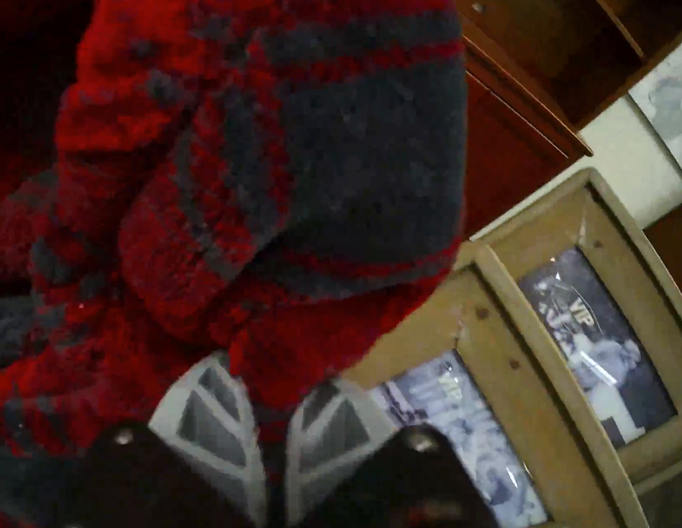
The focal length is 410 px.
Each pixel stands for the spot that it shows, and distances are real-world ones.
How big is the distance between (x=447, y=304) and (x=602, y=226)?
10.02 inches

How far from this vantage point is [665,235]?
6.833 feet

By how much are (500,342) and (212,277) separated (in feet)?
0.936

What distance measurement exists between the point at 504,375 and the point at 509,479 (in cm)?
9.0

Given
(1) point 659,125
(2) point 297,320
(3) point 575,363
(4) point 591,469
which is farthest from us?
(1) point 659,125

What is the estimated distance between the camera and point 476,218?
1.537 m

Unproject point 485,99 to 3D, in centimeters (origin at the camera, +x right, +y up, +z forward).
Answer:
(41.8, 46.2, 114.8)

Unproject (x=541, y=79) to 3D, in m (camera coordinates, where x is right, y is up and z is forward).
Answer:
(0.782, 0.698, 1.520)

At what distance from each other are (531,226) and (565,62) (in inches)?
53.21

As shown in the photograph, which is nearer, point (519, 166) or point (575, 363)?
point (575, 363)

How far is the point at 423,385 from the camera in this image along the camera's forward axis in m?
0.354

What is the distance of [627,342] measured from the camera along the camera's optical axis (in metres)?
0.467

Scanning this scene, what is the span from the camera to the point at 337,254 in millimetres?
97

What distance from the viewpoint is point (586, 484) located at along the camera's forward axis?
299 millimetres

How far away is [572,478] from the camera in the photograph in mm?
305

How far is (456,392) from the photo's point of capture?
34.4cm

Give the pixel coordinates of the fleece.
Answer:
(206, 130)

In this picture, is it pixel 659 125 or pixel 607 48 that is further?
pixel 659 125
